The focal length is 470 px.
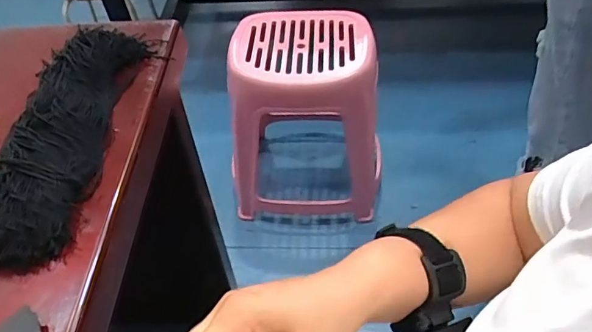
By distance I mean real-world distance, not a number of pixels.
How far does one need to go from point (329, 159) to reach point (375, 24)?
72.1 cm

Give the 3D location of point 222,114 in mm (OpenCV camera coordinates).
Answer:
(-222, -154, 1424)

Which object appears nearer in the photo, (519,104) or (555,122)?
(555,122)

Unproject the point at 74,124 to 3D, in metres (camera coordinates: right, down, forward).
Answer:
(-0.201, -0.038, 0.426)

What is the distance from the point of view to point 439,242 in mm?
345

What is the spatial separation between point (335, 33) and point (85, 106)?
0.744 metres

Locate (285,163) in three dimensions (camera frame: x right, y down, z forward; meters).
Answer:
(-0.030, -0.007, 1.366)

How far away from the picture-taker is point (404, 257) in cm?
32.7

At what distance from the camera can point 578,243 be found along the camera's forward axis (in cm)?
25.3

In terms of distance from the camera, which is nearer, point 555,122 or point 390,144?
point 555,122

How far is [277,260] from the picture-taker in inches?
46.36

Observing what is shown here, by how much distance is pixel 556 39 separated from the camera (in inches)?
28.57

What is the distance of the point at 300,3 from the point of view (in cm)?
190.7

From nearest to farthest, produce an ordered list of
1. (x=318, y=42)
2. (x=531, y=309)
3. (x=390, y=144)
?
(x=531, y=309) → (x=318, y=42) → (x=390, y=144)

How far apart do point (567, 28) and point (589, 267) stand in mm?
572

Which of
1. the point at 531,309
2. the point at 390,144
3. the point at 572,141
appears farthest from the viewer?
the point at 390,144

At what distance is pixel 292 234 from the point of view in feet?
4.000

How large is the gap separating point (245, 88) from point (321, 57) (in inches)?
8.65

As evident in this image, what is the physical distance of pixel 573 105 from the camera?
0.759m

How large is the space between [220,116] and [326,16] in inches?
18.96

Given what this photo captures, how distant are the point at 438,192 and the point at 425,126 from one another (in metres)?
0.245

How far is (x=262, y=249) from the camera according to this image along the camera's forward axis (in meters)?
1.195

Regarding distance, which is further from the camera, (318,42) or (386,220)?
(386,220)
